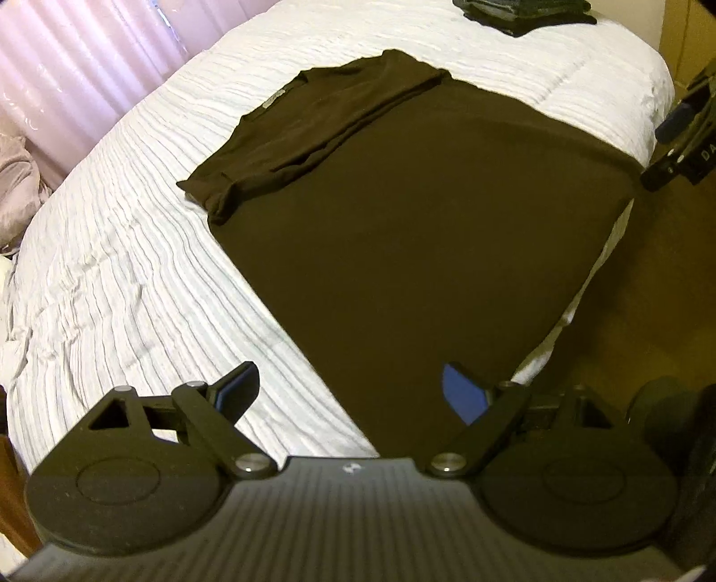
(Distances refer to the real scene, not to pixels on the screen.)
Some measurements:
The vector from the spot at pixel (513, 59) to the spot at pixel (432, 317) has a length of 54.9 cm.
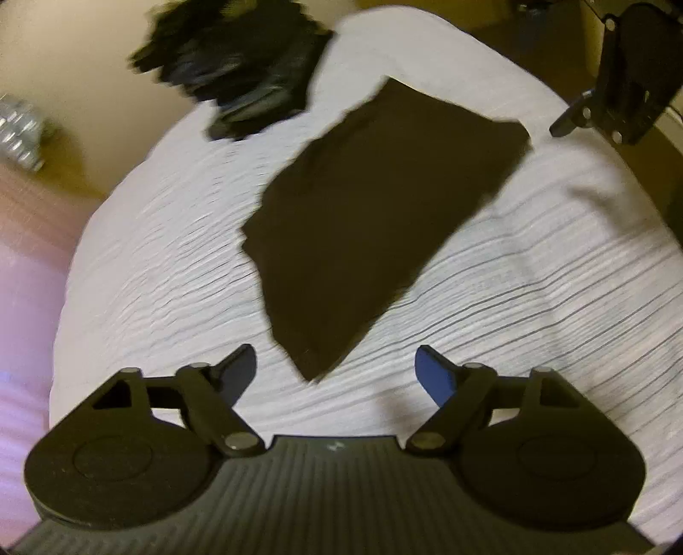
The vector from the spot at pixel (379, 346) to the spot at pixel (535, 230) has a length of 17.2 cm.
